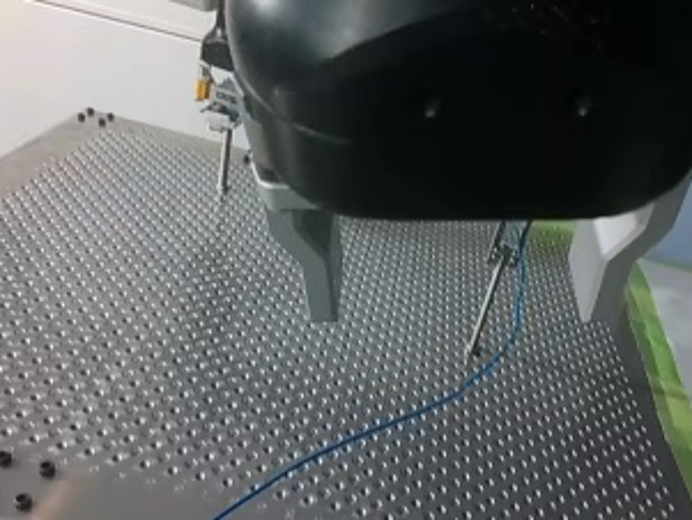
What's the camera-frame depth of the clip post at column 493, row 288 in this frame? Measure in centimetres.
68.6
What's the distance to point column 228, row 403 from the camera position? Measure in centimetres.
58.4
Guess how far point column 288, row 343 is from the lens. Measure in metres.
0.672
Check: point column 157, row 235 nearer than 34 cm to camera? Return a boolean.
false
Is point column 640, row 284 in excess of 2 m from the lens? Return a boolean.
false
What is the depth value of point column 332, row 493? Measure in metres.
0.519
